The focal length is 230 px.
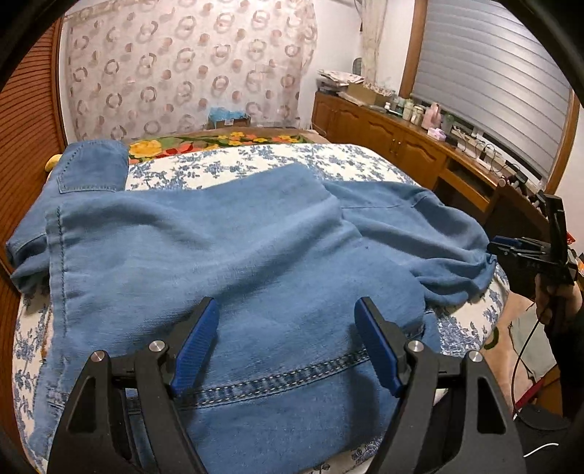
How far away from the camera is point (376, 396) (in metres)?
0.10

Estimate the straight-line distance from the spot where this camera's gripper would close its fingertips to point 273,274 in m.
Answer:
0.03

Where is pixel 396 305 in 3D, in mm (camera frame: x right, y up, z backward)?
(75, -40, -137)

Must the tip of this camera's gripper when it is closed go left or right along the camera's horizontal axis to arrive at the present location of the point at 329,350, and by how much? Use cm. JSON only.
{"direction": "right", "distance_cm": 2.4}

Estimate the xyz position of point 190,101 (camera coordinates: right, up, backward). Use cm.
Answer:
(-80.7, 122.4, -151.1)

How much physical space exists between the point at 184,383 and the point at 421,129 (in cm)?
179.1

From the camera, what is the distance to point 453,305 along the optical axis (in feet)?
0.61

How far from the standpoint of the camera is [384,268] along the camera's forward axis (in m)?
0.17

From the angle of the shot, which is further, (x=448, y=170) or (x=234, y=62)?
(x=234, y=62)

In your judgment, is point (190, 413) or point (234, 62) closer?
point (190, 413)

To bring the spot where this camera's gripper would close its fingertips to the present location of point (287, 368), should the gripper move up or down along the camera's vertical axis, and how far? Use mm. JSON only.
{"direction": "down", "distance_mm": 28}

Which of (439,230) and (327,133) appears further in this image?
(327,133)

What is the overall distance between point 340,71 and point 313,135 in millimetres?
1200

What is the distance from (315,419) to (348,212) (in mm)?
223

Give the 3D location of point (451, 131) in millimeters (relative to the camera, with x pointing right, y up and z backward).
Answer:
(1203, 835, -1162)

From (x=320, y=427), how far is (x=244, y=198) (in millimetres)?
198

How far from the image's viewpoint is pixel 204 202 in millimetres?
206

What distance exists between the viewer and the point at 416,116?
132.0cm

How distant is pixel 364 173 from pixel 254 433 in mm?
413

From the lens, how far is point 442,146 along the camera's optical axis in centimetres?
101.3

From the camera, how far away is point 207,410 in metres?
0.08

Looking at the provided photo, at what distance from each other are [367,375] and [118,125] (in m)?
2.19

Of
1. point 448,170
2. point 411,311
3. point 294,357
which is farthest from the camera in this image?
point 448,170

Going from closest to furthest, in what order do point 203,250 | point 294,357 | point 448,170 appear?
point 294,357, point 203,250, point 448,170

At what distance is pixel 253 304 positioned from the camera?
138mm

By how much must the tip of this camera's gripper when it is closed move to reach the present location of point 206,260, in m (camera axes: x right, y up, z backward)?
(-0.056, 0.025, -0.023)

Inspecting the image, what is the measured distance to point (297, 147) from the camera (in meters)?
0.43
